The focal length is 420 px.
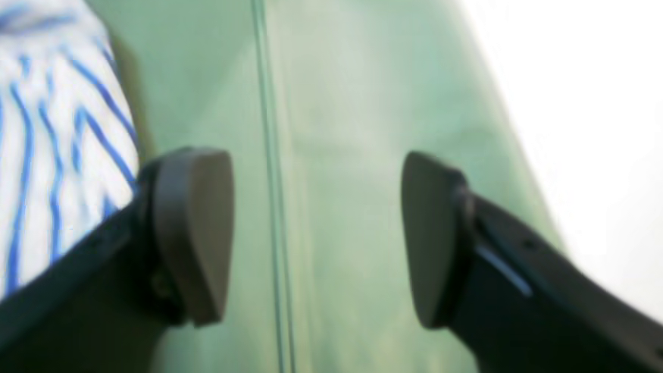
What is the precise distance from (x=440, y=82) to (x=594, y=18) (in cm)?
16.7

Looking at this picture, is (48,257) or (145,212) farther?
(48,257)

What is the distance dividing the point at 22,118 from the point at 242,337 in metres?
0.18

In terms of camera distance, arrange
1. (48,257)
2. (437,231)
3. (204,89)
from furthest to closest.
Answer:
(204,89), (48,257), (437,231)

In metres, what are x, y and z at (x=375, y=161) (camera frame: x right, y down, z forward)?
(0.027, -0.015, 0.265)

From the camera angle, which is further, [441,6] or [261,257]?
[441,6]

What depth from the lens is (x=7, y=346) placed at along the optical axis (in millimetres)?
51

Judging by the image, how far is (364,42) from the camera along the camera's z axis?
12.25 inches

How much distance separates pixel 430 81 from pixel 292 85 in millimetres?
98

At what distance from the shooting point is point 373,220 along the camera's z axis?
246mm

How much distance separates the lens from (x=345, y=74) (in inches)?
11.59

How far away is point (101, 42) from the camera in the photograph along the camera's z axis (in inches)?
10.90

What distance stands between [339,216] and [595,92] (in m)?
0.22

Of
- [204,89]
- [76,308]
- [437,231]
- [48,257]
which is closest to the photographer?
[76,308]

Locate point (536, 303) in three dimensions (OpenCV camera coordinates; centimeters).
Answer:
(3.2, 1.9, 6.6)

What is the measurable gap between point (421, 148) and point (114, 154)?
0.19m

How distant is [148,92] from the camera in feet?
0.87

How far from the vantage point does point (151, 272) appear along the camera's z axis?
8.2 centimetres

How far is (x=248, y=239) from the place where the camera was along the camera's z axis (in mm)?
228

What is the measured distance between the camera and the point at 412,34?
319mm

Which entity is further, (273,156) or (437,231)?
(273,156)

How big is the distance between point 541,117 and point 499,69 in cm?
4.7

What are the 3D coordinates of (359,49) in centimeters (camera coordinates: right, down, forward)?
(2.0, -9.8, 30.7)
